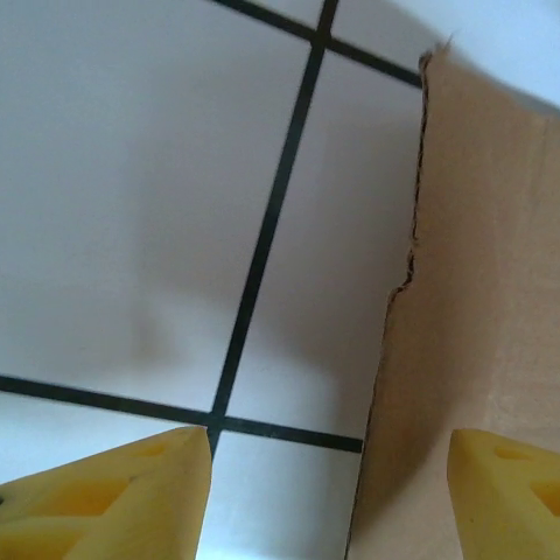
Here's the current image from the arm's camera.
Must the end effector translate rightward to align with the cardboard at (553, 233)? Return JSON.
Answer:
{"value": true}
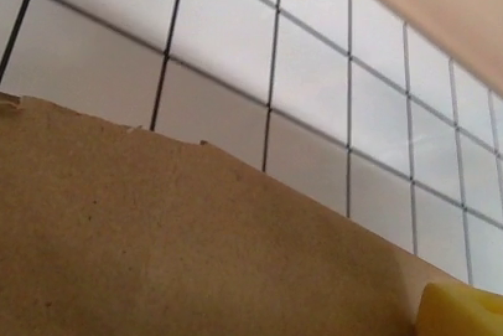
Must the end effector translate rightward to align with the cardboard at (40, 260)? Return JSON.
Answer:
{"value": false}
